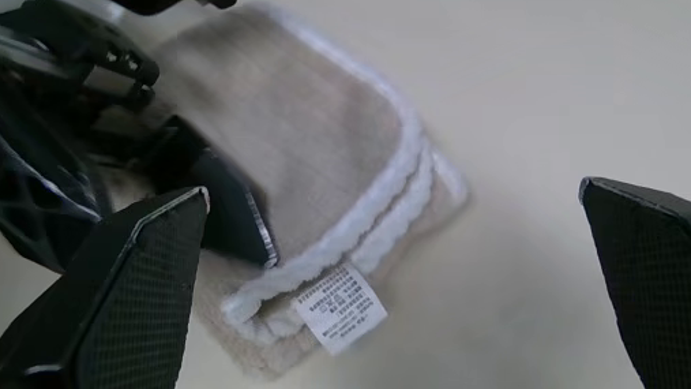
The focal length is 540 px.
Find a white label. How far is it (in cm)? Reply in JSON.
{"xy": [341, 310], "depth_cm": 21.3}
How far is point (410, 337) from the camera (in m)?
0.21
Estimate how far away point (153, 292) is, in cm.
7.6
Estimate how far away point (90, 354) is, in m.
0.06
